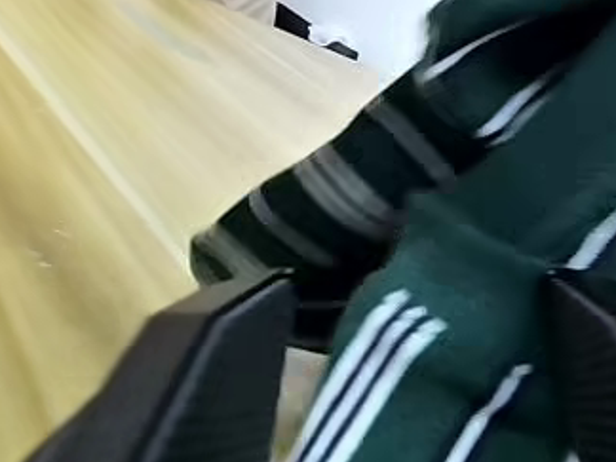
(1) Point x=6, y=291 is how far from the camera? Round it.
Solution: ~19 centimetres
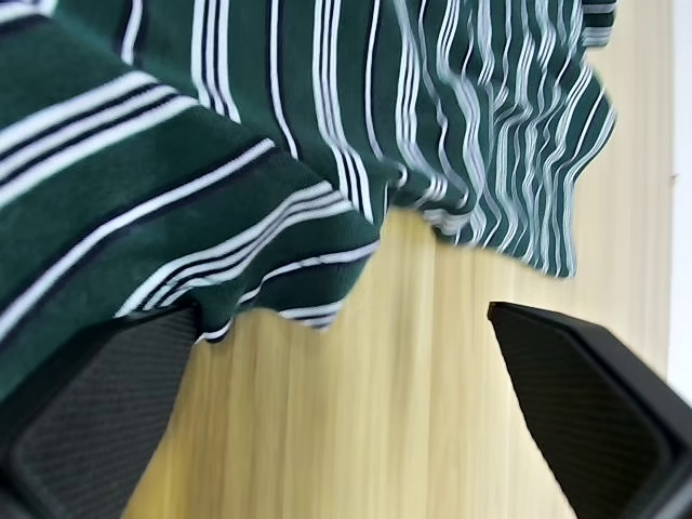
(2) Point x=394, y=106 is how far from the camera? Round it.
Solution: ~14 centimetres
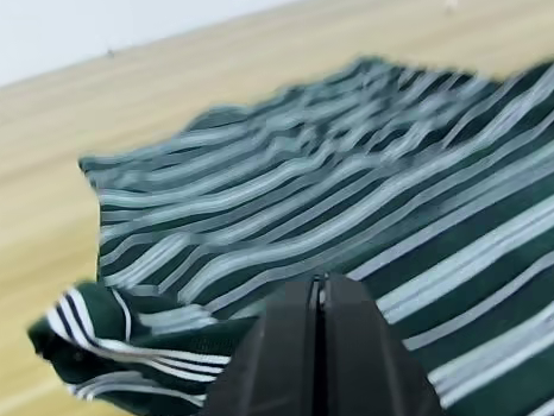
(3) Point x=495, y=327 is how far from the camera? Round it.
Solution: ~11 centimetres
